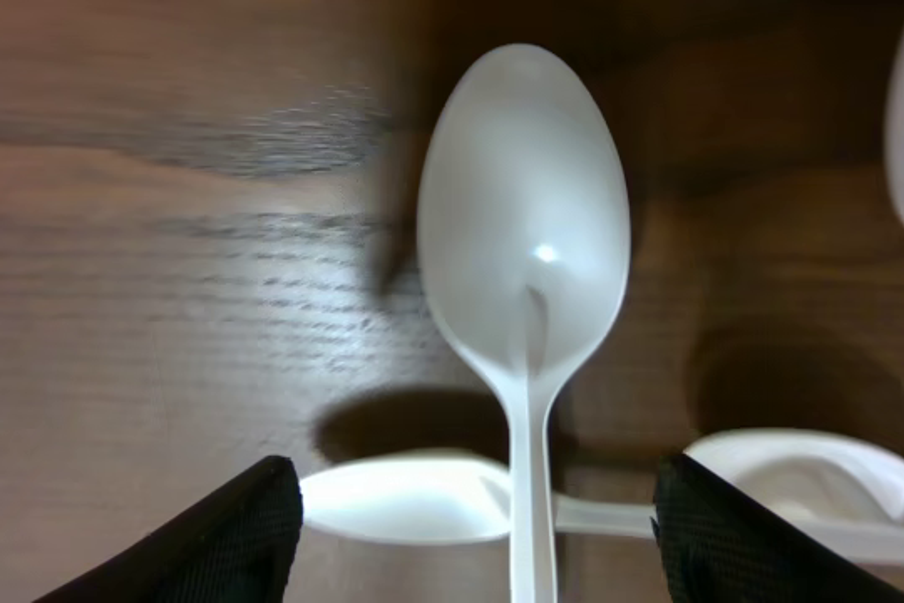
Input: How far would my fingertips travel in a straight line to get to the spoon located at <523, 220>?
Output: 5.0 cm
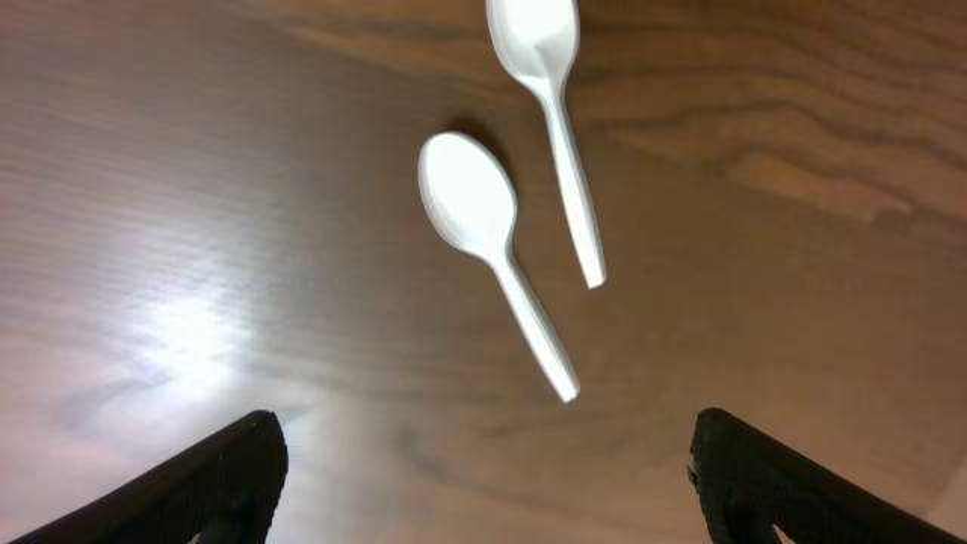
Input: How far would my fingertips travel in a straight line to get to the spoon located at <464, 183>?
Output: 15.3 cm
